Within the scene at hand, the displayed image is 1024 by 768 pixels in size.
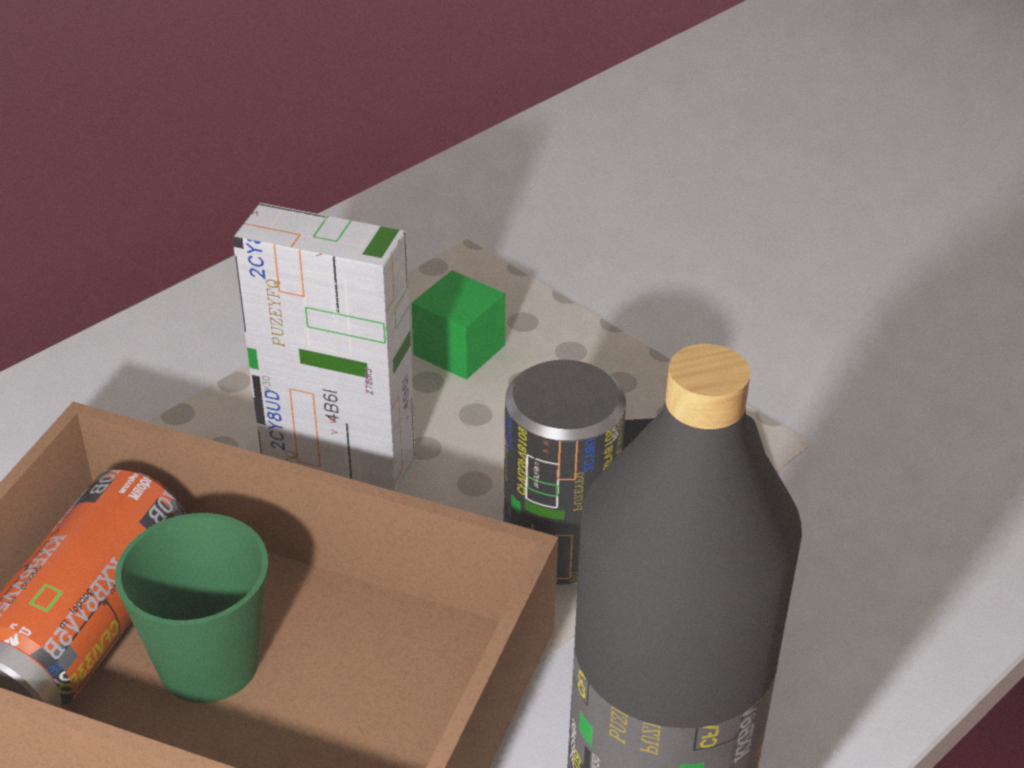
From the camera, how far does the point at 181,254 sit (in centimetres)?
254.9

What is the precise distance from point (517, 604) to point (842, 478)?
10.98 inches

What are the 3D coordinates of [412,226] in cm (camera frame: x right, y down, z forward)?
(-7.5, -11.9, 118.2)

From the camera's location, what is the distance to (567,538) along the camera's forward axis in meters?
0.876

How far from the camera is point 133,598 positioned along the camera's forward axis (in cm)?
81.8

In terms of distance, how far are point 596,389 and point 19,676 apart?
33.3 centimetres

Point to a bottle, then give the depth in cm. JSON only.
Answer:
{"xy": [683, 583], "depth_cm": 59.2}

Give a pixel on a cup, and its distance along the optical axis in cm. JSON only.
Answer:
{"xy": [192, 587], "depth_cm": 85.7}

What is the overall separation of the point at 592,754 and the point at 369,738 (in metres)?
0.177

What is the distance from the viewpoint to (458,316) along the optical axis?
1.024m

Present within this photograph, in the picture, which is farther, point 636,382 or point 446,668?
point 636,382

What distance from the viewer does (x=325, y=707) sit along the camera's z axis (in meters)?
0.835

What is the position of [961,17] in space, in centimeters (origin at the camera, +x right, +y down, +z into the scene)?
(41.5, -33.9, 144.5)

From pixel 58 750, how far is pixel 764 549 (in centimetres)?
37.0

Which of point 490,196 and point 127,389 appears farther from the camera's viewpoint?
point 490,196

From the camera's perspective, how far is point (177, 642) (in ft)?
2.593

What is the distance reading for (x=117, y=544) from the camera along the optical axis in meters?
0.843

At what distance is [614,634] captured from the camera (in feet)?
2.046

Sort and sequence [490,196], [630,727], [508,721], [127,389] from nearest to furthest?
[630,727] → [508,721] → [127,389] → [490,196]
